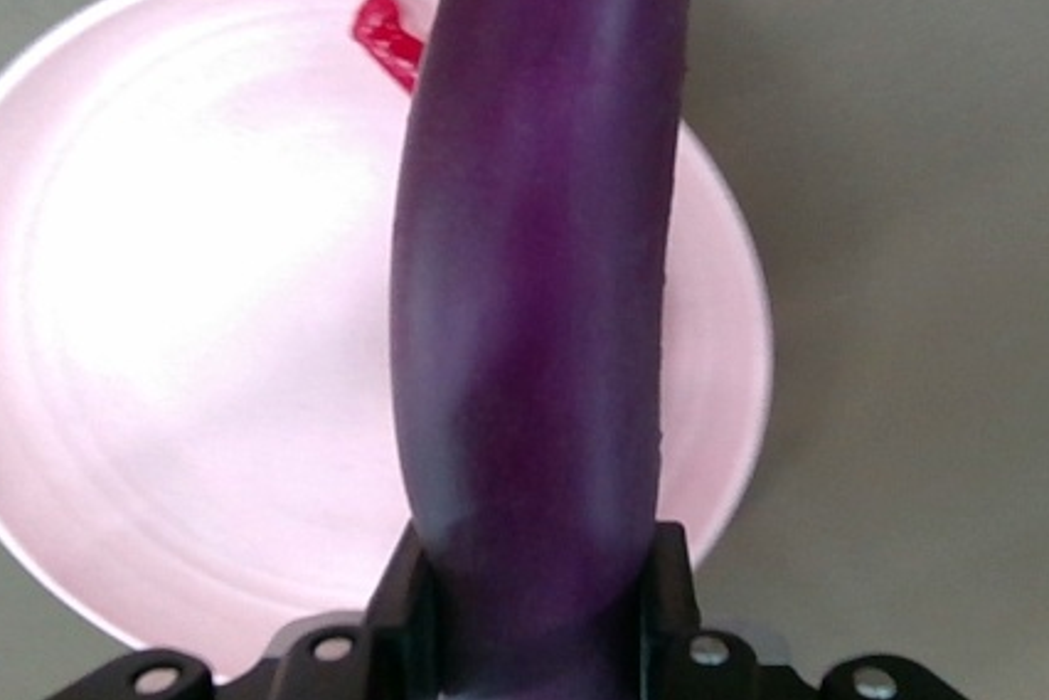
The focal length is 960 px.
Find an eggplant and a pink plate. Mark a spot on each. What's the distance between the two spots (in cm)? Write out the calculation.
Eggplant: at (533, 208), depth: about 11.7 cm
Pink plate: at (148, 252), depth: about 22.8 cm
Gap across the image: about 10.1 cm
Depth gap = 22.8 - 11.7 = 11.1 cm
Distance = sqrt(gap across the image^2 + depth gap^2) = sqrt(10.1^2 + 11.1^2) = 15.0 cm
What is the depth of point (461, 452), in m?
0.124
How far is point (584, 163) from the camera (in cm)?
11.8
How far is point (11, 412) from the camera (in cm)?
22.9
